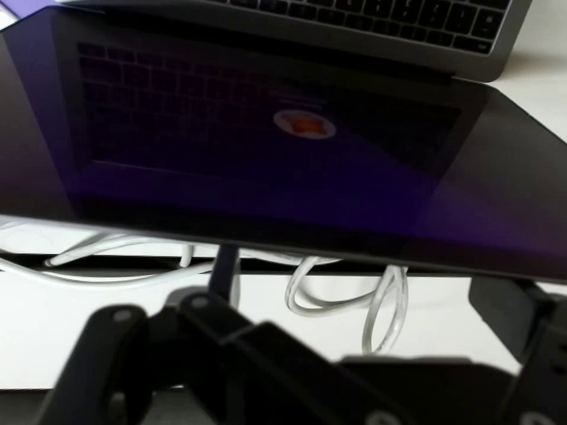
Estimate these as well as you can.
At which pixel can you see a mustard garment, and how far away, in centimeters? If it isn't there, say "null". null
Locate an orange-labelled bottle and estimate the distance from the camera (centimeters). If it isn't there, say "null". null
